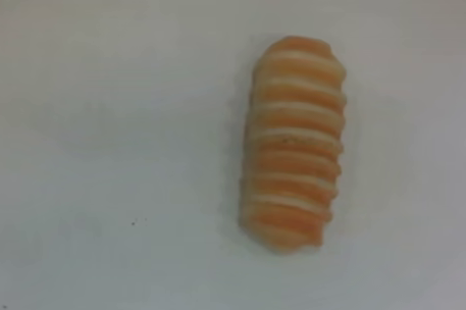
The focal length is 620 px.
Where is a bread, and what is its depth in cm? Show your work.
Pixel: (295, 122)
Endpoints: (283, 250), (305, 38)
Size in pixels = √((305 - 283)² + (250 - 38)²) = 213 px
Physical size ≈ 14.4 cm
Distance = focal length · physical size / size in pixels = 620 · 14.4 / 213 = 41.9 cm
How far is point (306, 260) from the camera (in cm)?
41.4
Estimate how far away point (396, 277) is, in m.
0.41
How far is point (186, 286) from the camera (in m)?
0.41
